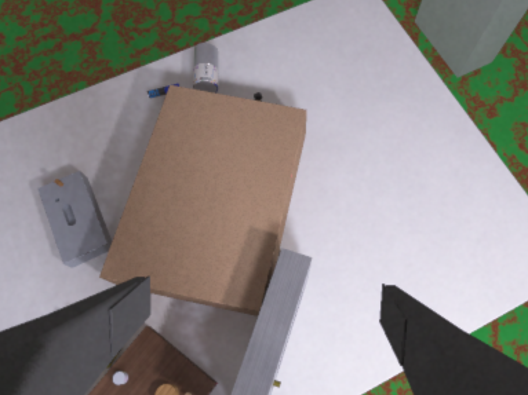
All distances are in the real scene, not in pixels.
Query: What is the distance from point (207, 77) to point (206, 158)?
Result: 5.4 in.
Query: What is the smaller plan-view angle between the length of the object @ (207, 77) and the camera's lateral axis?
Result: 88 degrees.
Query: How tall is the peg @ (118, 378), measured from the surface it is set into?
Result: 0.4 in.
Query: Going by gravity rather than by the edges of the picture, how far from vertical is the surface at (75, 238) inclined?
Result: 90 degrees.
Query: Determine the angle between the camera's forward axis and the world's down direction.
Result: 23 degrees.
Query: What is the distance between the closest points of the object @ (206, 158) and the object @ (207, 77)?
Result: 1.2 in.
